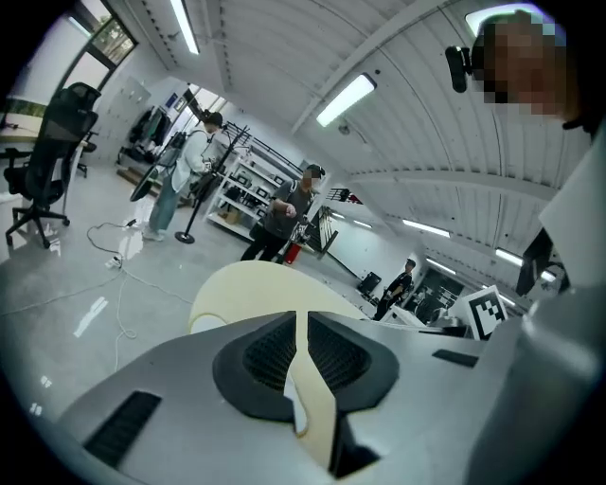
1. Which is closer: the table near column 255, row 284, point column 424, row 192?
(A) the table near column 255, row 284
(B) point column 424, row 192
(A)
2. How far is point column 179, row 294 from me, looking through this camera?
(A) 6.9 ft
(B) 3.4 ft
(B)
3. whether point column 203, row 182 is farther from the viewer than point column 189, row 215
(A) Yes
(B) No
(B)
4. Point column 416, row 208 — depth?
(A) 19.6 ft
(B) 2.8 ft
(C) 5.4 ft
(D) 10.3 ft
(D)
